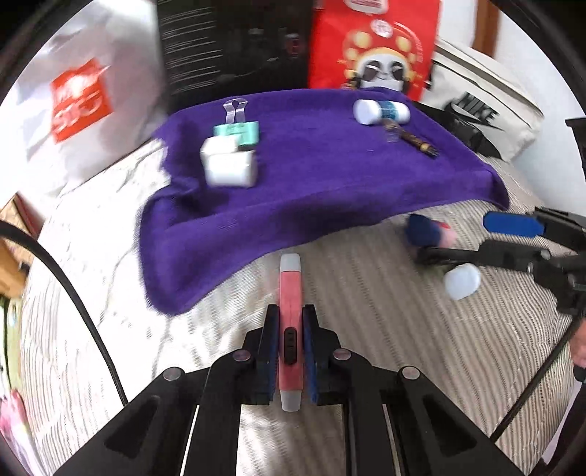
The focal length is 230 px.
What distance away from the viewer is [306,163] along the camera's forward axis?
0.648ft

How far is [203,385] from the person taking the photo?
68mm

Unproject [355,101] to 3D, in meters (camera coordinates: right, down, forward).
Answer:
(0.096, -0.220, 0.260)

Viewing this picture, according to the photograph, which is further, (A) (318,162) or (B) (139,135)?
(B) (139,135)

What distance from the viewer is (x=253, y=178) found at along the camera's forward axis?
178 millimetres

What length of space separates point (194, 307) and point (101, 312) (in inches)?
3.34

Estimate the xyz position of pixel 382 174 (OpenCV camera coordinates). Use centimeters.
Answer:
(9.1, -7.7, 19.5)

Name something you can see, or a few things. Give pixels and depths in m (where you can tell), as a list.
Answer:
- white Nike bag [480, 110]
- dark stick [414, 141]: 0.227 m
- purple towel [311, 176]: 0.187 m
- red panda bag [374, 48]
- white shopping bag [81, 103]
- white box [229, 161]: 0.158 m

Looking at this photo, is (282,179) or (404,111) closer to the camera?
(282,179)

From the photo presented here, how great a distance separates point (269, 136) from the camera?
22.2cm

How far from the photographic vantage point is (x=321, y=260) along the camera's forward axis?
0.150 m

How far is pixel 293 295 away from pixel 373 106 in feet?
0.846

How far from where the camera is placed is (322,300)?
0.442 ft

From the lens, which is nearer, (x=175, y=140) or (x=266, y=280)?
(x=266, y=280)

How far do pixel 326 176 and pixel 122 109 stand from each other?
0.825 feet

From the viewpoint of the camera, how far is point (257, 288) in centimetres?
13.8

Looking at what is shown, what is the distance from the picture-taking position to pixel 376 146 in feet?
0.731

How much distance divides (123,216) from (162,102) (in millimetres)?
190
